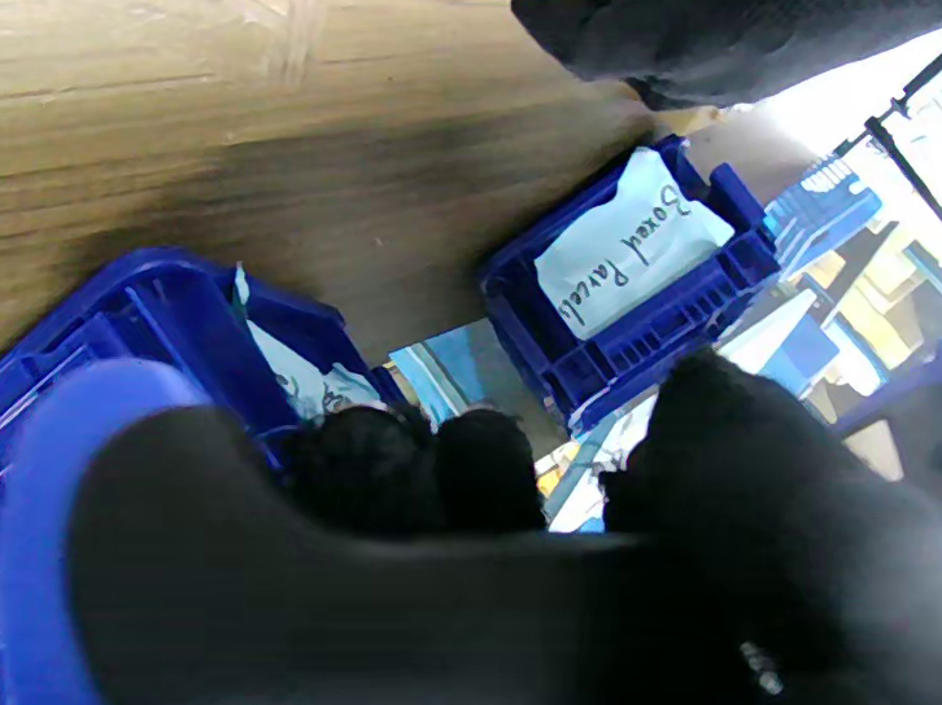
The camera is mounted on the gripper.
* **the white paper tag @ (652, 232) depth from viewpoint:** 52.1 cm
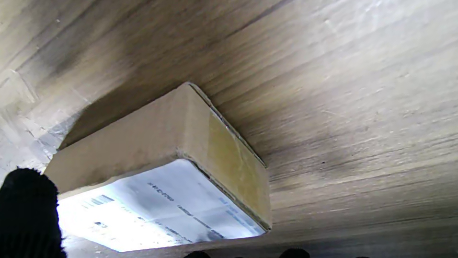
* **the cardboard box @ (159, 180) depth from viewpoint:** 11.4 cm
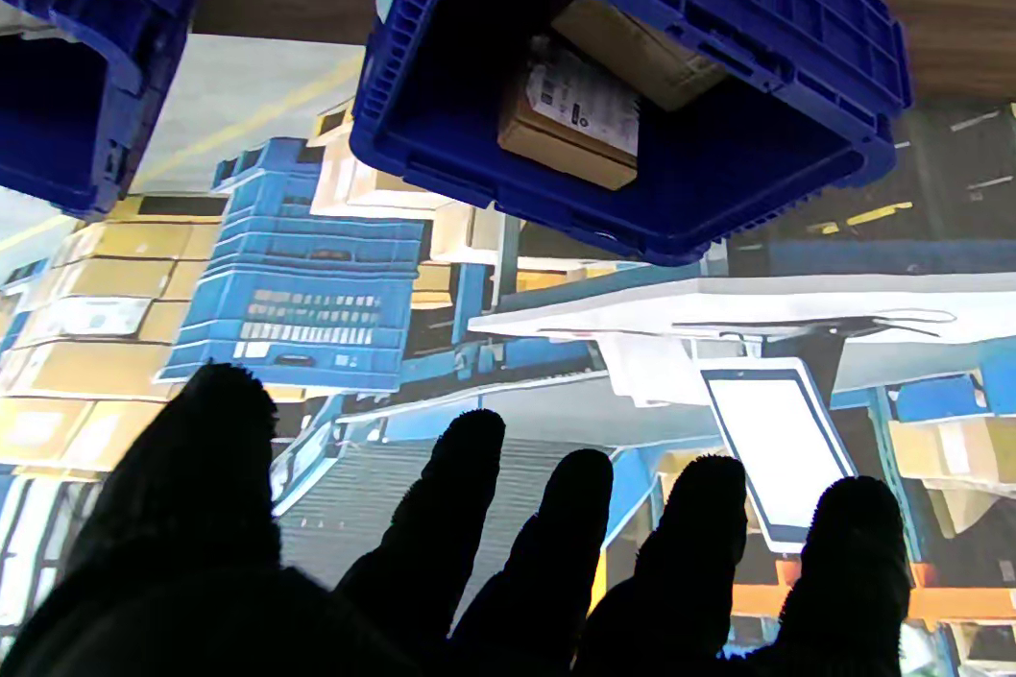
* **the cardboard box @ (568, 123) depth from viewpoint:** 36.0 cm
